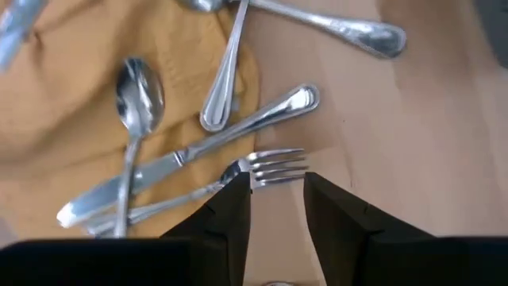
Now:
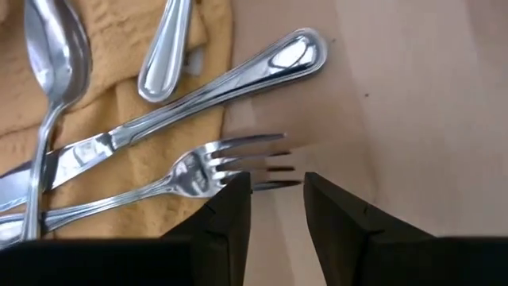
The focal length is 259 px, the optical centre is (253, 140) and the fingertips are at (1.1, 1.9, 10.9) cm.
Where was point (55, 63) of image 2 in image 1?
[140, 109]
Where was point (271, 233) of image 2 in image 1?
[289, 209]
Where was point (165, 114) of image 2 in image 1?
[218, 138]
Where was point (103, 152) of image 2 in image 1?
[175, 166]
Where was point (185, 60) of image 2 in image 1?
[231, 103]
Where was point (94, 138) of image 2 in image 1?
[167, 157]
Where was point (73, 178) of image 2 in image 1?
[151, 185]
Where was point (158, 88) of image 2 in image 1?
[214, 122]
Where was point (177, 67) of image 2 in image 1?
[227, 108]
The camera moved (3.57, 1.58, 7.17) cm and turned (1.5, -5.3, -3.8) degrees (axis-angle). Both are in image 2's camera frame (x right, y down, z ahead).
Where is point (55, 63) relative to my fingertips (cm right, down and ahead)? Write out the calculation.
In image 1: (140, 109)
Lens distortion: small
Corrected for the turn = (140, 109) rotated by (-1.5, 5.3, 3.8) degrees = (170, 110)
Disparity in x = 170 - 55 = 115 px
Pixels from centre = 170 - 253 = -83 px
Depth = (focal length × move right - pixels from centre × move ahead) / disparity = (259 × 3.57 - (-83) × 7.17) / 115 = (924.63 - (-595.11)) / 115 = 1519.74 / 115 = 13.2 cm
Right of the camera ≈ -10.3 cm
Down from the camera ≈ -4.0 cm
From the fingertips = (right, down, depth) - fingertips = (-10.3, -4.0, 13.2) - (1.1, 1.9, 10.9) = (-11.4, -5.9, 2.3) cm
Would the fingertips close on that exact spot? no
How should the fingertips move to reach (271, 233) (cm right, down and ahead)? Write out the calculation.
In image 1: (289, 209)
Lens distortion: small
Corrected for the turn = (289, 209) rotated by (-1.5, 5.3, 3.8) degrees = (309, 221)
Disparity in x = 309 - 271 = 38 px
Pixels from centre = 309 - 253 = 56 px
Depth = (focal length × move right - pixels from centre × move ahead) / disparity = (259 × 3.57 - 56 × 7.17) / 38 = (924.63 - 401.52) / 38 = 523.11 / 38 = 13.8 cm
Right of the camera = (x - centre x) × depth / focal length = (271 - 253) × 13.8 / 259 = 1.0 cm
Down from the camera = (y - centre y) × depth / focal length = (233 - 140) × 13.8 / 259 = 5.0 cm
From the fingertips = (right, down, depth) - fingertips = (1.0, 5.0, 13.8) - (1.1, 1.9, 10.9) = (-0.1, 3.1, 2.9) cm
Would the fingertips close on that exact spot? no
